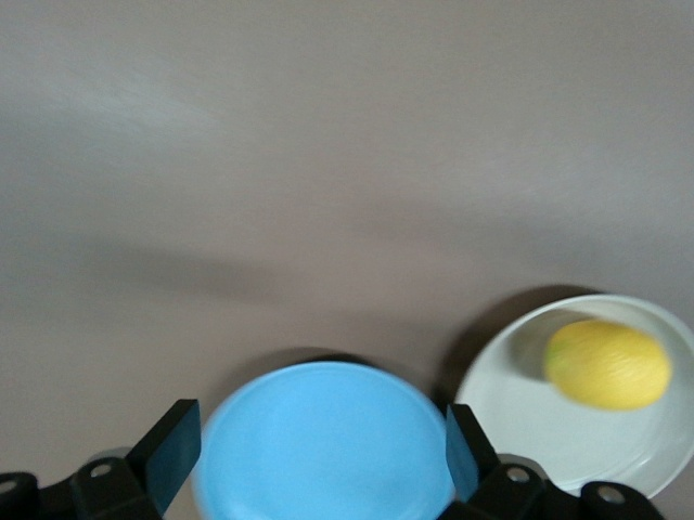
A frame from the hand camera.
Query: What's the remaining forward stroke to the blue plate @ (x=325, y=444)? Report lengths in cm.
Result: About 16.1 cm
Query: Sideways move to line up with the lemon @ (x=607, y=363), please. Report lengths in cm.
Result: Right by 17.6 cm
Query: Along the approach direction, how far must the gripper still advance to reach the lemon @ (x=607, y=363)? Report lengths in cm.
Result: About 10.4 cm
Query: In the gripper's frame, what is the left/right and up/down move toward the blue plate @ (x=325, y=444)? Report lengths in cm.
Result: Left by 0.9 cm / down by 9.5 cm
